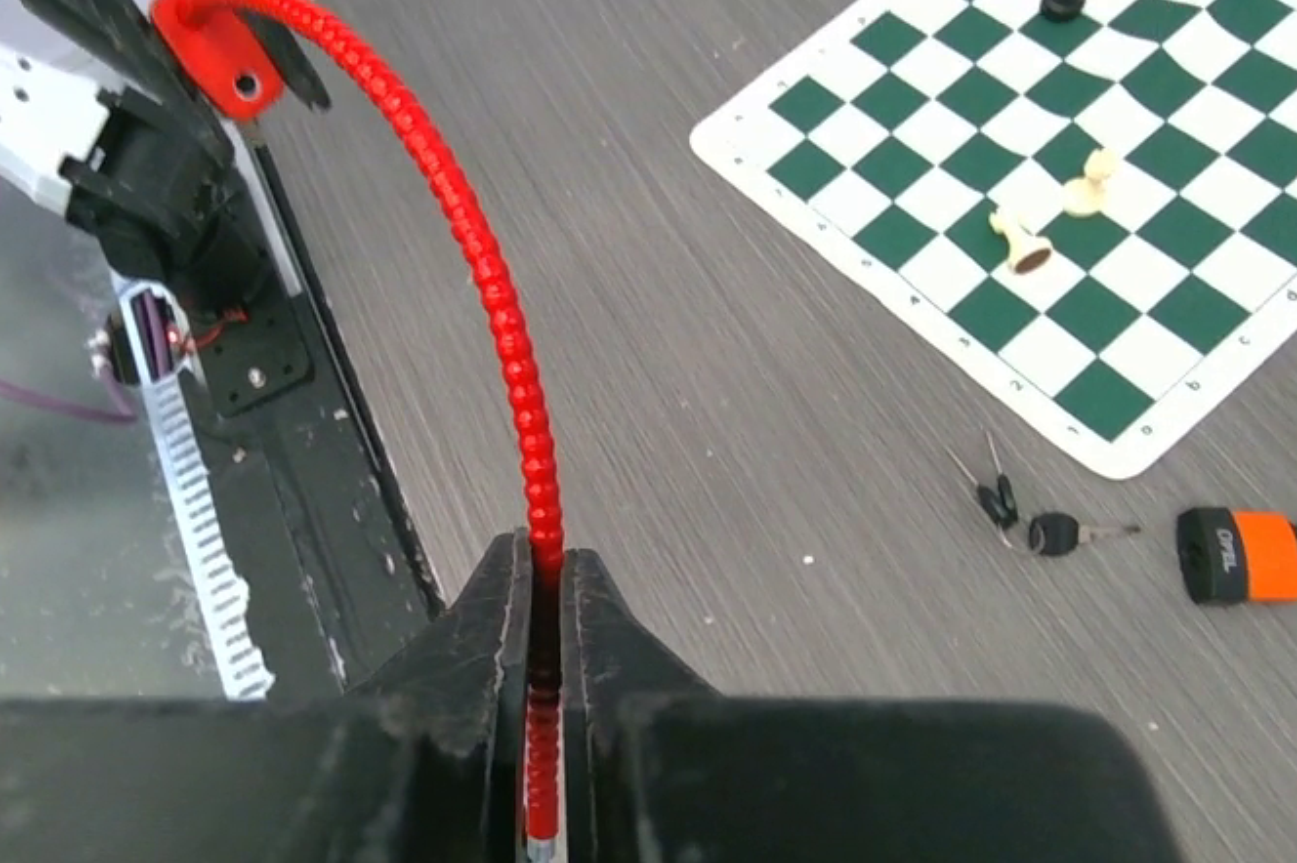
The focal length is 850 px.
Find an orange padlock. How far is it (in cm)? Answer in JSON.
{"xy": [1235, 547], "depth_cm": 39.1}
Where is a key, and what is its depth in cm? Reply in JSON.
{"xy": [1057, 534], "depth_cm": 42.1}
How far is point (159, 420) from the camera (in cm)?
56.3
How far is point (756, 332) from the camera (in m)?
0.50
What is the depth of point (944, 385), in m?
0.47
